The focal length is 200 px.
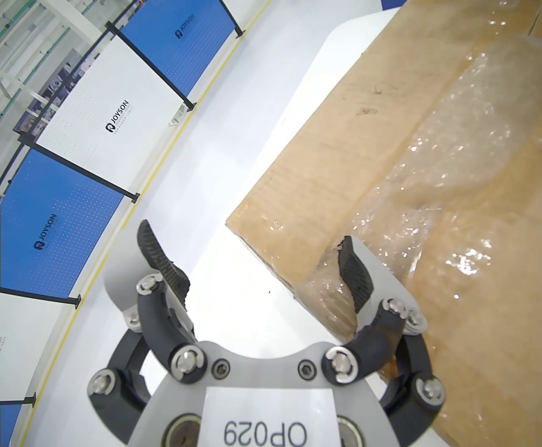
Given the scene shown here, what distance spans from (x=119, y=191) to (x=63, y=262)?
965 mm

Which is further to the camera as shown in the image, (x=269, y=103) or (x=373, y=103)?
(x=269, y=103)

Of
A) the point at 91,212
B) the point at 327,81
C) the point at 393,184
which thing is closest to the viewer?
the point at 393,184

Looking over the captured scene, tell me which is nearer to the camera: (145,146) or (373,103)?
(373,103)

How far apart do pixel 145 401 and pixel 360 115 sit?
0.687 ft

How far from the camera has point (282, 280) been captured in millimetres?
118

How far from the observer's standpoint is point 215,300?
0.359 meters

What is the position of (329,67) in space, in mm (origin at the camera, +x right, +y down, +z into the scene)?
(155, -377, 457)

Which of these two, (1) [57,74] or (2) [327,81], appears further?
(1) [57,74]

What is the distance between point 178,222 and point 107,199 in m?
1.222

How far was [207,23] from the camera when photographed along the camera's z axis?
2.424 metres

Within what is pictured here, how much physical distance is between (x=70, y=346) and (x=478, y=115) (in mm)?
3055

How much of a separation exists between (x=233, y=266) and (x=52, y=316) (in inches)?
117.33

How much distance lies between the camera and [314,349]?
68mm

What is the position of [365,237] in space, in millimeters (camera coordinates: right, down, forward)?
(52, 4, 102)

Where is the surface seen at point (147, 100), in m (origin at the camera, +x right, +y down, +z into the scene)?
(-1.339, -1.482, 2.256)

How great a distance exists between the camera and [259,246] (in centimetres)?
13.2

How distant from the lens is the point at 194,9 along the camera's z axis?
2270 millimetres

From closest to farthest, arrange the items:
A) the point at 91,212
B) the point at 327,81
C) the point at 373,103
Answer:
the point at 373,103
the point at 327,81
the point at 91,212

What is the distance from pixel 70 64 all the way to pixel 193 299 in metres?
10.710

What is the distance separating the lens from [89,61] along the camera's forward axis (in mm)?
1831

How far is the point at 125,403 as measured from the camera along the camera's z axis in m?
0.068

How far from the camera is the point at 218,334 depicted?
12.99 inches
